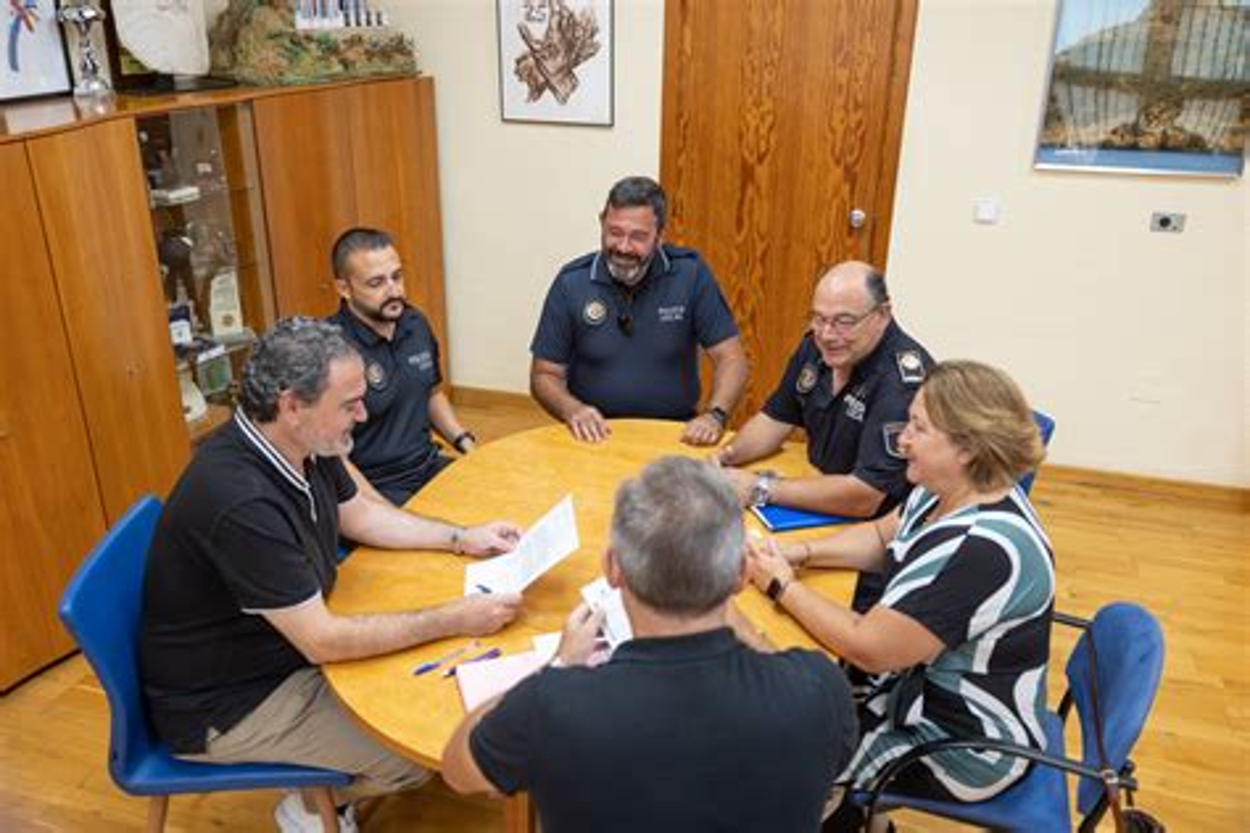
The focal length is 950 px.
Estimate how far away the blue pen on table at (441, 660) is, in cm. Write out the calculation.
Opposite edges: (412, 675), (478, 644)
Physical span ≈ 13.4 cm
Span in pixels = √((478 - 412)² + (675 - 644)²) = 73 px
Distance from the camera = focal length × physical span / span in pixels = 950 × 13.4 / 73 = 174.4 cm
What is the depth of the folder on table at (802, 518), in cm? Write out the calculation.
Opposite edges: (751, 507), (853, 522)
Physical span ≈ 25.2 cm
Span in pixels = √((853 - 751)² + (522 - 507)²) = 103 px
Distance from the camera = focal length × physical span / span in pixels = 950 × 25.2 / 103 = 232.4 cm
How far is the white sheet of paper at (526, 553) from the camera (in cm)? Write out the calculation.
Opposite edges: (465, 595), (576, 517)
Physical span ≈ 28.3 cm
Span in pixels = √((576 - 465)² + (595 - 517)²) = 136 px
Distance from the camera = focal length × physical span / span in pixels = 950 × 28.3 / 136 = 197.7 cm
